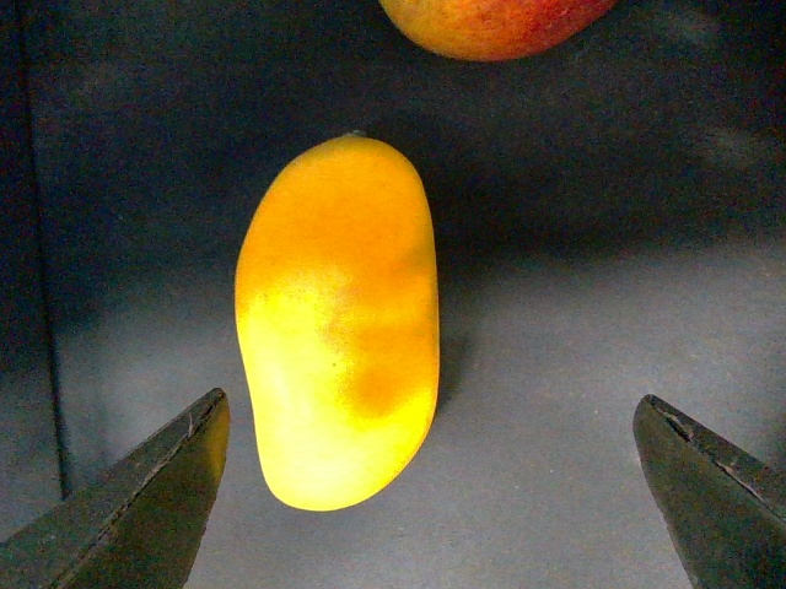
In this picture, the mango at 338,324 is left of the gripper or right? left
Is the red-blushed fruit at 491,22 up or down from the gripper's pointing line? up
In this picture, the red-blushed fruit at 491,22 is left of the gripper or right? right
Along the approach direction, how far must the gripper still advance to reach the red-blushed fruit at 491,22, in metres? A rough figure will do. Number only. 0.07
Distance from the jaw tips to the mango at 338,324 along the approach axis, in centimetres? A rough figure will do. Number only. 3
